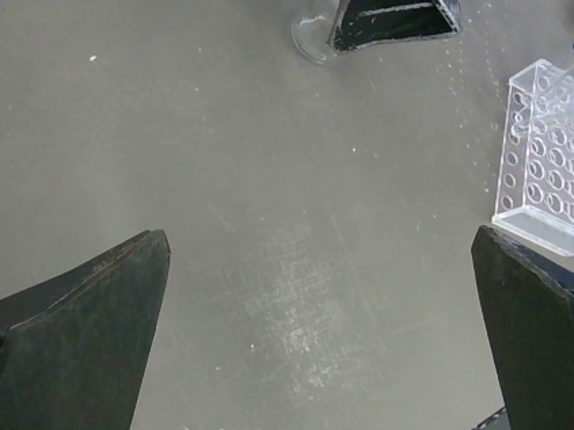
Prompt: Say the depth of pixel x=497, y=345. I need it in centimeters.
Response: 12.8

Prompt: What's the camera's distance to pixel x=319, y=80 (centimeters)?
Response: 35.3

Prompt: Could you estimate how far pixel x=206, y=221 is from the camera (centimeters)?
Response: 30.3

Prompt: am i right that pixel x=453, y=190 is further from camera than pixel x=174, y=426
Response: Yep

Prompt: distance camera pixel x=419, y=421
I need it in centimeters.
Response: 32.2

